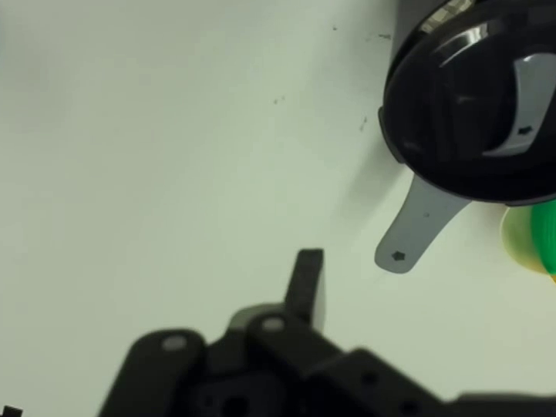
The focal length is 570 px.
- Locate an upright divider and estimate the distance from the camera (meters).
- can't see any upright divider
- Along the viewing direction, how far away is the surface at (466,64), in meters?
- approx. 0.206 m
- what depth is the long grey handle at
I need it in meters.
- approx. 0.297 m
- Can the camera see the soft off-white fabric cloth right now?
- no
